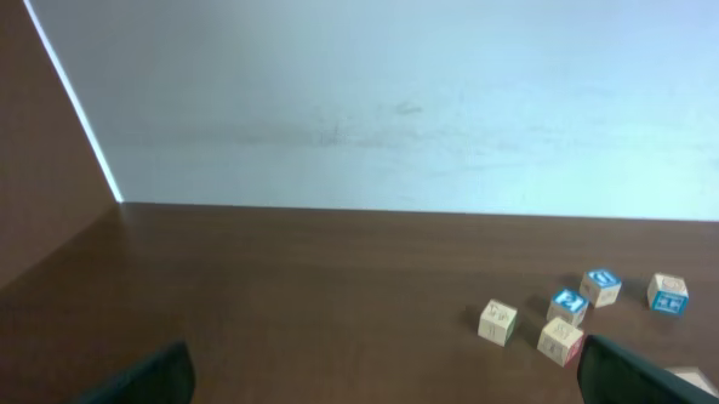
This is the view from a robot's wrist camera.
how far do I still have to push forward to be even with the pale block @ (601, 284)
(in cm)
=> Approx. 30.7 centimeters
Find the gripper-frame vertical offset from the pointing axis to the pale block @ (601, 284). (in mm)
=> 197 millimeters down
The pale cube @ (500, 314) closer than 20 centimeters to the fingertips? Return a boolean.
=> False
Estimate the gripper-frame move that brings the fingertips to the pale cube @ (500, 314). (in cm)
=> 12.0 centimeters right; 20.6 centimeters down; 26.4 centimeters forward
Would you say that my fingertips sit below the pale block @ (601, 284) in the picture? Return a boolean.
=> True
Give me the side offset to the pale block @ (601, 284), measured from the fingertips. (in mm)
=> 249 millimeters right
